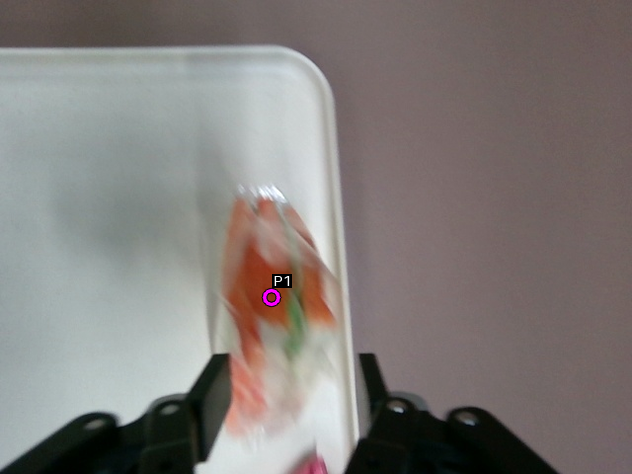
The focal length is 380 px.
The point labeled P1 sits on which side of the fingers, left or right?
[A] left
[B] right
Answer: A
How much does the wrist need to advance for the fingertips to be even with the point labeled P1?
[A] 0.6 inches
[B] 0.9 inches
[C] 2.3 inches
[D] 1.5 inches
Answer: D
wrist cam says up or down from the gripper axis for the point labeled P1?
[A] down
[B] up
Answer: B
